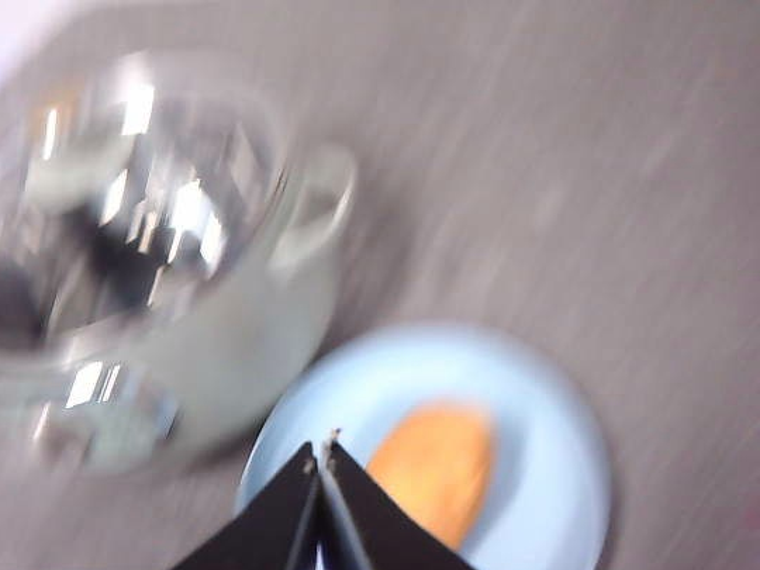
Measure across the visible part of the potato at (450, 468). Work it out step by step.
Real size ≈ 5.5 cm
Edges: (396, 428), (485, 493)
Size in the image = √((485 − 396)² + (493 − 428)²) = 110 px
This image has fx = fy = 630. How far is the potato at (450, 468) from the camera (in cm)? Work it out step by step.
Depth = focal length × real size ÷ size in the image = 630 × 5.5 ÷ 110 = 31.5 cm
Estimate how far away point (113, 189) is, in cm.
47.5
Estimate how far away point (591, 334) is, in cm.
40.6
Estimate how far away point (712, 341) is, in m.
0.380
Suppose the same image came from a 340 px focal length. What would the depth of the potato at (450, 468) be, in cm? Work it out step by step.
Depth = focal length × real size ÷ size in the image = 340 × 5.5 ÷ 110 = 17.0 cm
